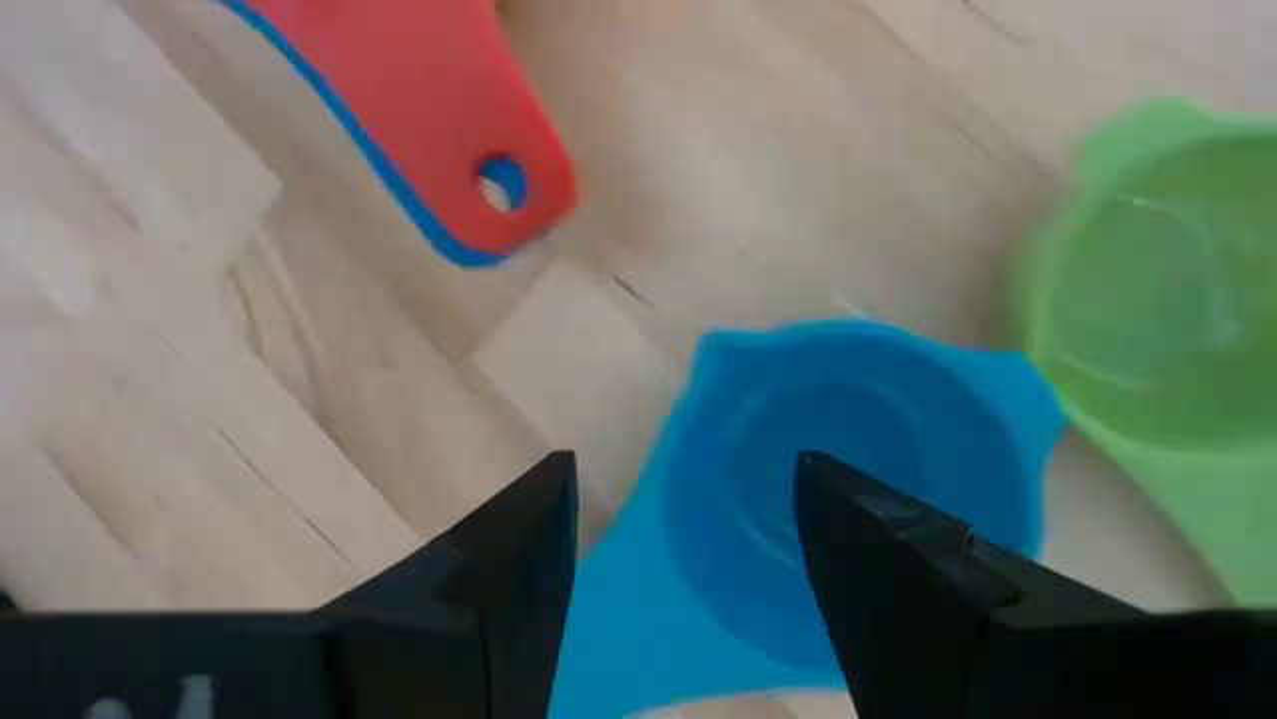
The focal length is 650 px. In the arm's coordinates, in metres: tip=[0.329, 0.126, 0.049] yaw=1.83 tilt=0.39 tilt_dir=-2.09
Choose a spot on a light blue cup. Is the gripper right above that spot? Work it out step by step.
Light blue cup: at (693, 616)
Spot straight below the gripper: (710, 455)
Offset right in the picture ≈ -0.002 m
Offset up in the picture ≈ -0.032 m
Picture right, in the arm's axes = (cos(yaw), sin(yaw)) = (cos(1.83), sin(1.83)) = (-0.256, 0.967)
Picture up, in the arm's axes = (-sin(yaw), cos(yaw)) = (-0.967, -0.256)
Move = offset right × picture right + offset up × picture up = -0.002 × (-0.256, 0.967) + (-0.032) × (-0.967, -0.256) = (0.031, 0.006) m
New position = tip + move = (0.329, 0.126) + (0.031, 0.006) = (0.360, 0.132) m
Length of the move = √(0.031² + 0.006²) = 0.032 m
Lined up (within 0.02 m)? 0.032 ≥ 0.02, so no
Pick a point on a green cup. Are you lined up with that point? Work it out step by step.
Green cup: at (1146, 272)
Spot straight below the gripper: (710, 455)
Offset right in the picture ≈ 0.081 m
Offset up in the picture ≈ 0.035 m
Picture right, in the arm's axes = (cos(yaw), sin(yaw)) = (cos(1.83), sin(1.83)) = (-0.256, 0.967)
Picture up, in the arm's axes = (-sin(yaw), cos(yaw)) = (-0.967, -0.256)
Move = offset right × picture right + offset up × picture up = 0.081 × (-0.256, 0.967) + 0.035 × (-0.967, -0.256) = (-0.055, 0.069) m
New position = tip + move = (0.329, 0.126) + (-0.055, 0.069) = (0.274, 0.195) m
Length of the move = √((-0.055)² + 0.069²) = 0.088 m
Lined up (within 0.02 m)? 0.088 ≥ 0.02, so no
